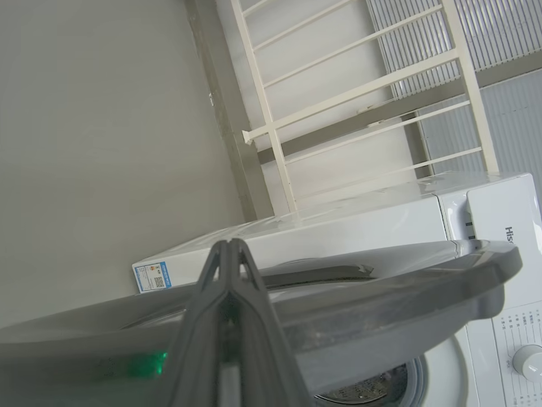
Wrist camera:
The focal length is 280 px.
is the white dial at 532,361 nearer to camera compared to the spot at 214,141 Yes
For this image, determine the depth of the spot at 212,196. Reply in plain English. Roughly 107.4 cm.
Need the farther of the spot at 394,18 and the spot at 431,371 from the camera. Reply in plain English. My answer is the spot at 394,18.
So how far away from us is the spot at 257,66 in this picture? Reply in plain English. Looks like 121.0 cm.
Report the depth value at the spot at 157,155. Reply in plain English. About 82.9 cm.
